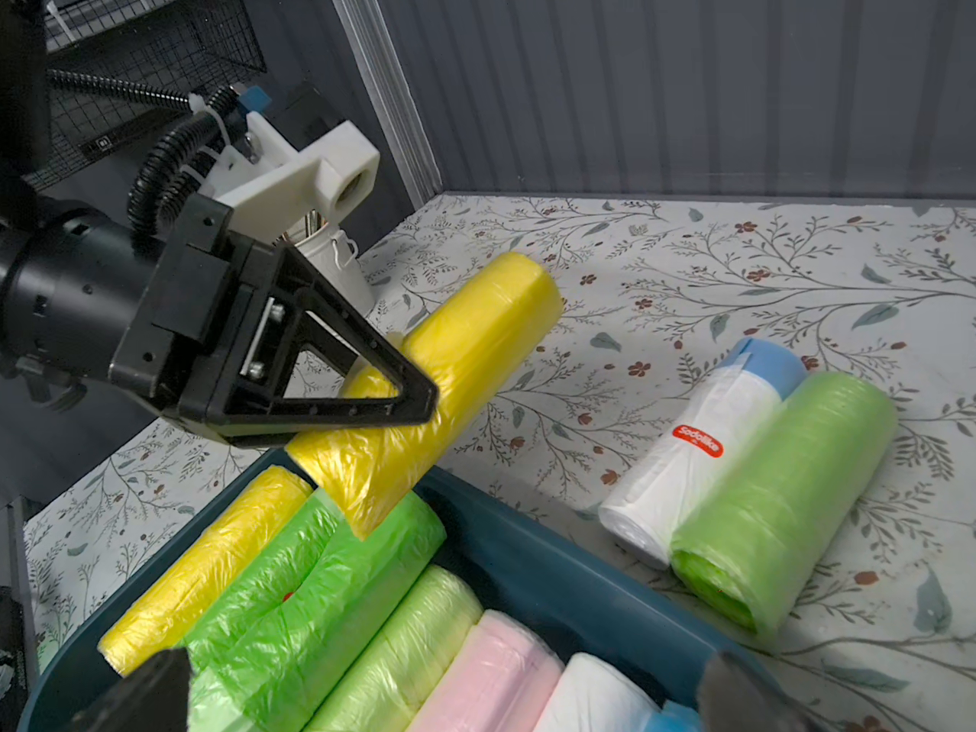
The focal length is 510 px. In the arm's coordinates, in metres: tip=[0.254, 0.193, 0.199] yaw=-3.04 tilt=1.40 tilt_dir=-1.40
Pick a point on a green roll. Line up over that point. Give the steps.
Green roll: pixel (749, 547)
Going straight down, the gripper lands: below the picture
Error right in the picture ≈ 0.094 m
Error up in the picture ≈ 0.102 m
Picture right, in the arm's axes = (cos(yaw), sin(yaw)) = (cos(-3.04), sin(-3.04)) = (-0.995, -0.101)
Picture up, in the arm's axes = (-sin(yaw), cos(yaw)) = (0.101, -0.995)
Move = error right · picture right + error up · picture up = 0.094 · (-0.995, -0.101) + 0.102 · (0.101, -0.995) = (-0.083, -0.111) m
Target = tip + move = (0.254, 0.193) + (-0.083, -0.111) = (0.171, 0.082) m
Distance to move = √((-0.083)² + (-0.111)²) = 0.139 m
Already lined up (within 0.02 m)? 0.139 ≥ 0.02, so no
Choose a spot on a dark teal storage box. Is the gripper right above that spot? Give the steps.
Dark teal storage box: pixel (530, 576)
Going straight down, the gripper lands: below the picture
Error right in the picture ≈ -0.010 m
Error up in the picture ≈ 0.120 m
Picture right, in the arm's axes = (cos(yaw), sin(yaw)) = (cos(-3.04), sin(-3.04)) = (-0.995, -0.101)
Picture up, in the arm's axes = (-sin(yaw), cos(yaw)) = (0.101, -0.995)
Move = error right · picture right + error up · picture up = -0.010 · (-0.995, -0.101) + 0.120 · (0.101, -0.995) = (0.022, -0.118) m
Target = tip + move = (0.254, 0.193) + (0.022, -0.118) = (0.276, 0.075) m
Distance to move = √(0.022² + (-0.118)²) = 0.120 m
Lined up (within 0.02 m)? 0.120 ≥ 0.02, so no
